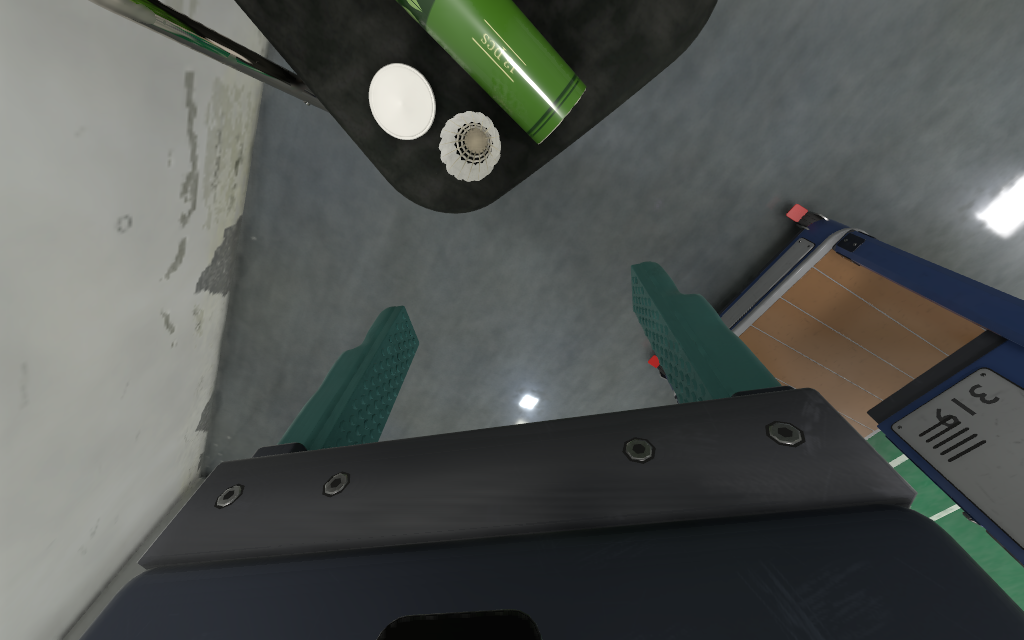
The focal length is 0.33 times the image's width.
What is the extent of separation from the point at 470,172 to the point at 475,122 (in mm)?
47

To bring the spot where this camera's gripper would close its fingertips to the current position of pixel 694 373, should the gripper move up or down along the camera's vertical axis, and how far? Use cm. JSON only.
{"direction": "down", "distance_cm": 1.8}

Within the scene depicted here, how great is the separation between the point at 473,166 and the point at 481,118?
0.161ft

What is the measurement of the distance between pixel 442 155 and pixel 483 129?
0.249 feet

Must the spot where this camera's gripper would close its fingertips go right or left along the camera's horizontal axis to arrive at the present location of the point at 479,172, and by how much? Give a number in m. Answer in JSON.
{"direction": "left", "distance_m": 0.035}

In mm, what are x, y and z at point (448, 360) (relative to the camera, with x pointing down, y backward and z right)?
(128, -1174, -200)

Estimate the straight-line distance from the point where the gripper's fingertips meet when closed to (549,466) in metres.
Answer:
0.099

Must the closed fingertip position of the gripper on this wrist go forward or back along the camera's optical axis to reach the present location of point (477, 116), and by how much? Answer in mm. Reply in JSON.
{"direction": "forward", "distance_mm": 194}

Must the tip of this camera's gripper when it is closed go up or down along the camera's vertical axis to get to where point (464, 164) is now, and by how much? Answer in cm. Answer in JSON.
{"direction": "up", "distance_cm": 15.6}

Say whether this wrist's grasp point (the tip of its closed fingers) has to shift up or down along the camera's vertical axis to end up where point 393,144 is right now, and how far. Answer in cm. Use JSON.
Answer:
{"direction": "up", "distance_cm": 19.7}

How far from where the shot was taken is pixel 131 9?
0.919 feet

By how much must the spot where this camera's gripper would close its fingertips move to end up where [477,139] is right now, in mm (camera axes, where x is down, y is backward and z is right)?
(-190, -251, -40)

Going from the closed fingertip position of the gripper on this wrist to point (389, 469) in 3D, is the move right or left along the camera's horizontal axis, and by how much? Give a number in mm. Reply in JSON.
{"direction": "left", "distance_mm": 23}

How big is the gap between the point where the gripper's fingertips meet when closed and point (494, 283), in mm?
884

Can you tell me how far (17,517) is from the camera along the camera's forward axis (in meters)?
0.692

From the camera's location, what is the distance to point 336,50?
1.264 feet

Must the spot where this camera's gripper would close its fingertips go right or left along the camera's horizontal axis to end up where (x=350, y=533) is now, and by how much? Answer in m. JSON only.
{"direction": "left", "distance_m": 0.026}

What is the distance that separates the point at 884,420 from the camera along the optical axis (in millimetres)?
599

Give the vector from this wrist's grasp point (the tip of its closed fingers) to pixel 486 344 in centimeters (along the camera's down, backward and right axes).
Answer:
(8.0, -98.6, -8.0)

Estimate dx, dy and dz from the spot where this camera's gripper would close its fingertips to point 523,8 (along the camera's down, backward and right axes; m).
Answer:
(-0.299, -0.212, 0.009)
